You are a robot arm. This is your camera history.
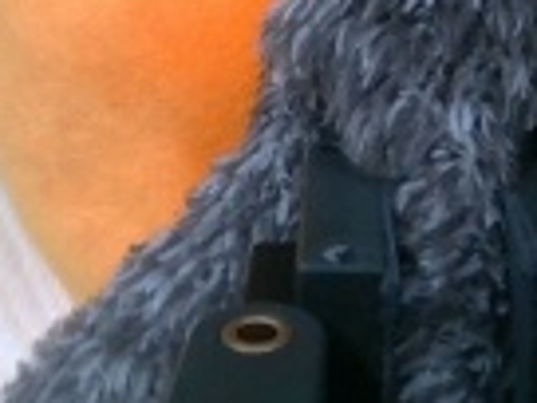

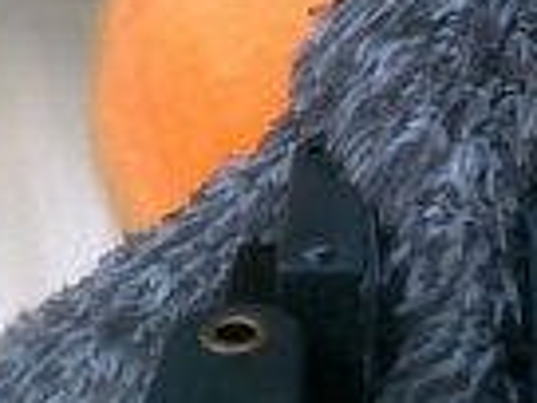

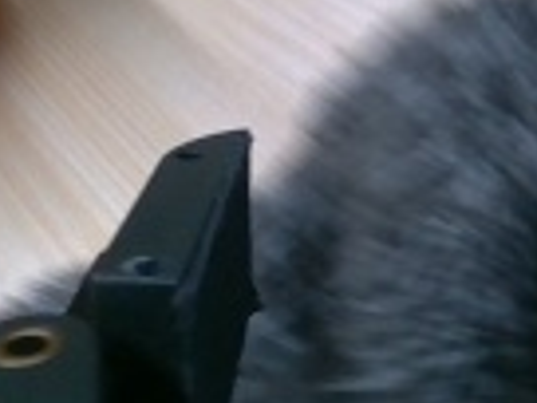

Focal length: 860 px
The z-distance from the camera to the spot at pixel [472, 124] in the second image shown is 3.3in.
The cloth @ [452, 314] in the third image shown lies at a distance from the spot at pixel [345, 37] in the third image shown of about 5.0in.
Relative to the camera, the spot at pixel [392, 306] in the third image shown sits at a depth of 3.8in.
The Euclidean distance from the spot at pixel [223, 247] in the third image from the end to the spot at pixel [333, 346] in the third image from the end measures 0.8in.
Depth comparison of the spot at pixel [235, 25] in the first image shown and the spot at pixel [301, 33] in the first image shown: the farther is the spot at pixel [235, 25] in the first image shown.
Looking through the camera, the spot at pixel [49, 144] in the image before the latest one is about 10.5in away.
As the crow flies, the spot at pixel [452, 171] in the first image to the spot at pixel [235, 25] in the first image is 1.9in.
